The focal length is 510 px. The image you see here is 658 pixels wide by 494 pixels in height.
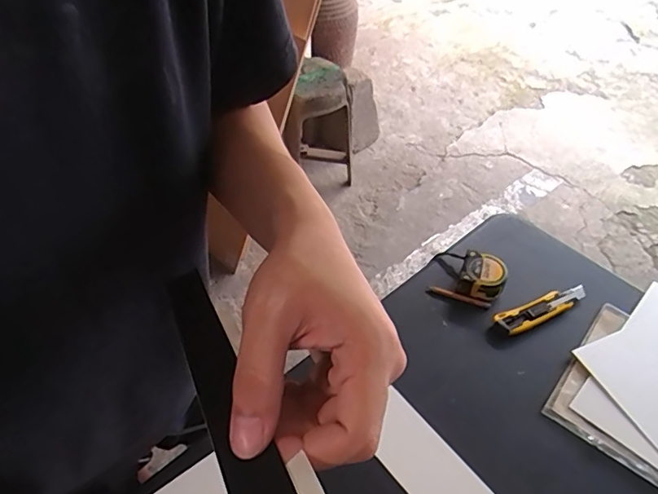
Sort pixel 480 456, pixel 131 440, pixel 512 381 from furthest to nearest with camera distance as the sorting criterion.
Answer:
pixel 512 381 > pixel 480 456 > pixel 131 440

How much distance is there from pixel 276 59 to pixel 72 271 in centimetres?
19.2

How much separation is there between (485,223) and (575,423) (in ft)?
1.168

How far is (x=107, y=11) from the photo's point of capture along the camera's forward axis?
24.0 cm

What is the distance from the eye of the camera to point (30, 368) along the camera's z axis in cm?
31.1

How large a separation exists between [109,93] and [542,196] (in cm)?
207.1

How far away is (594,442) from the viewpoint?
617mm

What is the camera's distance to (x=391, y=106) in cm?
251.4

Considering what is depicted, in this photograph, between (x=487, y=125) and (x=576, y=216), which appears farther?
(x=487, y=125)

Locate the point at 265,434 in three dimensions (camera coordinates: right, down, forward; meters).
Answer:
(-0.027, 0.078, 0.211)

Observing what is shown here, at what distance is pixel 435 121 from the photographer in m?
2.451

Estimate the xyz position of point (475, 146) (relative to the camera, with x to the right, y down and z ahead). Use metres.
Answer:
(0.679, -0.467, 2.360)

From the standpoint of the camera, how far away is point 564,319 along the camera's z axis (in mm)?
738

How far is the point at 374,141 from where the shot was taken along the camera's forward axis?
7.412 ft

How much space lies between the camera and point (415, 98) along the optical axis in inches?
101.76

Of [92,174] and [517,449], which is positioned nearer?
[92,174]

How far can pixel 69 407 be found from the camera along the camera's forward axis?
0.361m

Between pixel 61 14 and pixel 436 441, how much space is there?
56.5 cm

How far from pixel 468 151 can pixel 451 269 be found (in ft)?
5.322

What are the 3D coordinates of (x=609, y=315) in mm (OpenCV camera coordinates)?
(412, 101, 746)

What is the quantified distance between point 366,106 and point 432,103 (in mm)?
546

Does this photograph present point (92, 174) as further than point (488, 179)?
No

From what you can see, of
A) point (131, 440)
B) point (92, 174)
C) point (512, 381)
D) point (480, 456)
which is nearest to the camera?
point (92, 174)
